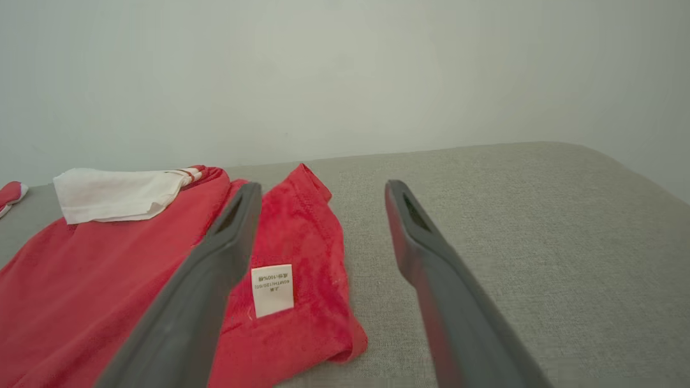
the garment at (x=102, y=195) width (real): 56 millimeters.
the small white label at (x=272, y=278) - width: 26 millimeters.
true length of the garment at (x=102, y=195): 126 millimeters.
